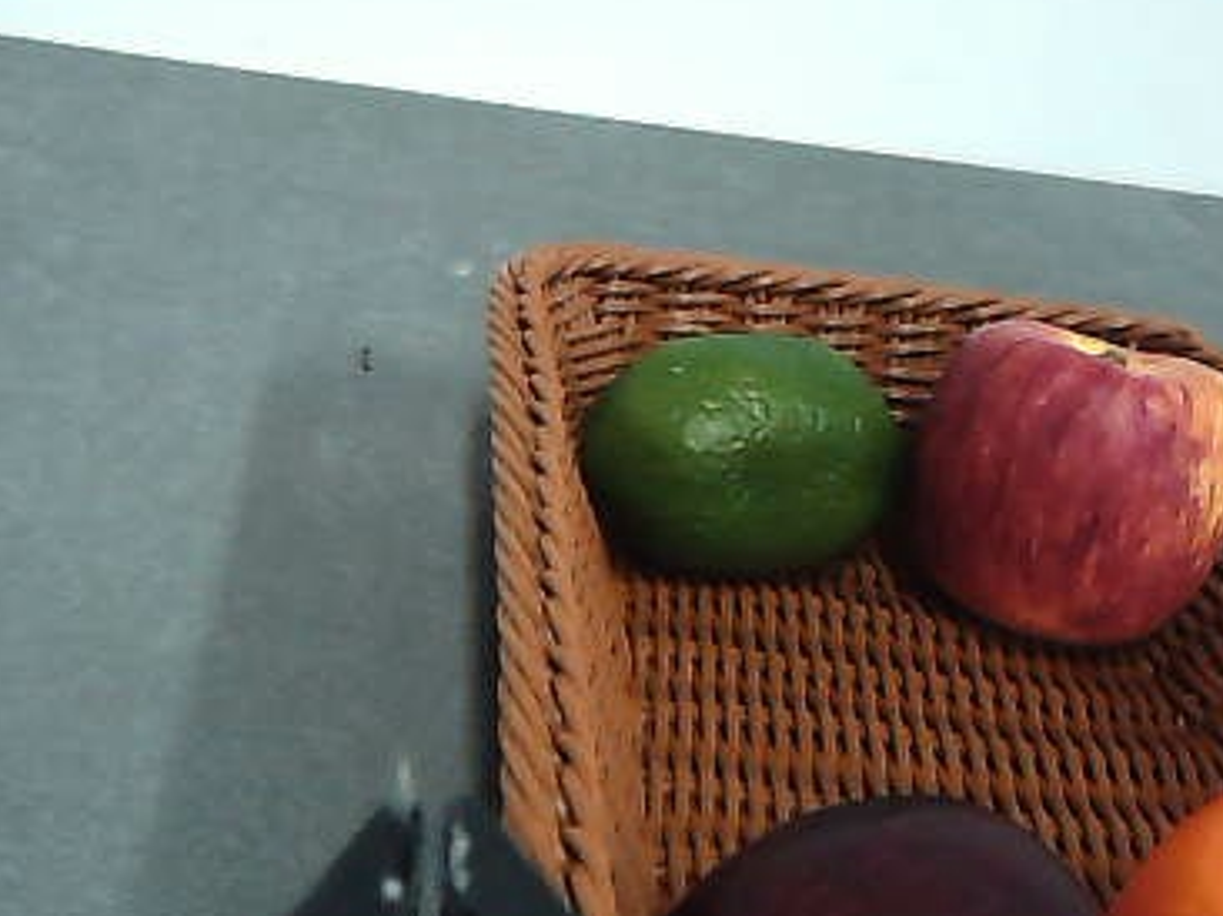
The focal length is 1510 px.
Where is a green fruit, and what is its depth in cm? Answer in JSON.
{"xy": [740, 452], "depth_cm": 34.0}
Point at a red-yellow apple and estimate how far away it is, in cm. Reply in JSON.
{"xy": [1080, 466], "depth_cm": 32.8}
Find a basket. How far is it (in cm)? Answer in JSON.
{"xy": [680, 717], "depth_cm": 32.1}
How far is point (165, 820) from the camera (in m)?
0.293
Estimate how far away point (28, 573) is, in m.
0.355
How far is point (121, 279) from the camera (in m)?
0.503
